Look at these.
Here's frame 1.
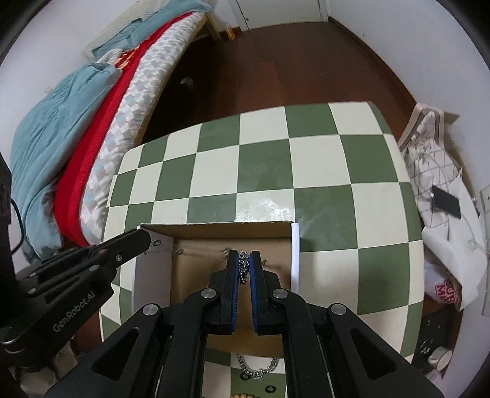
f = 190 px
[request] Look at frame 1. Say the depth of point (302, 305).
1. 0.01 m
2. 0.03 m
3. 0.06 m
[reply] 3. 0.06 m
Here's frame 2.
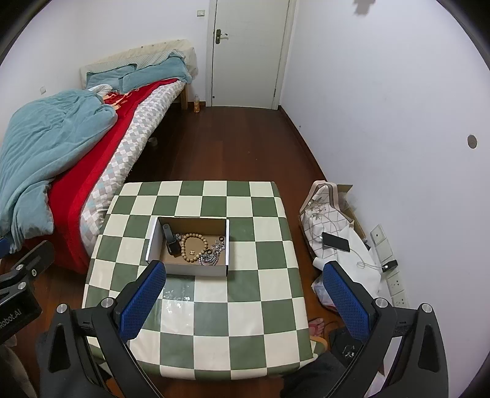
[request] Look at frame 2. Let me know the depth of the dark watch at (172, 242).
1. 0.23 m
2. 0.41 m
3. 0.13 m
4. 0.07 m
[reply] 2. 0.41 m
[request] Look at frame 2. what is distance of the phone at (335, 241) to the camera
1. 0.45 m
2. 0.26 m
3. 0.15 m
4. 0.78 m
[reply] 4. 0.78 m
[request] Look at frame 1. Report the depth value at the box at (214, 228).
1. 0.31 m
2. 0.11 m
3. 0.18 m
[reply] 3. 0.18 m
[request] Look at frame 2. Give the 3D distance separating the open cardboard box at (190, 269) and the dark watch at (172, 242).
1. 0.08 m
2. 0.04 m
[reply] 1. 0.08 m
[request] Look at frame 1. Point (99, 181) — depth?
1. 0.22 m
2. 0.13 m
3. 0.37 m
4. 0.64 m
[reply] 3. 0.37 m
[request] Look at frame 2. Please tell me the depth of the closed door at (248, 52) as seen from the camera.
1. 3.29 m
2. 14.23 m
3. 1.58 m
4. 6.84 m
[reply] 3. 1.58 m
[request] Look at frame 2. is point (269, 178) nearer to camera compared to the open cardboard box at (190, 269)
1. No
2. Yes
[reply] 1. No
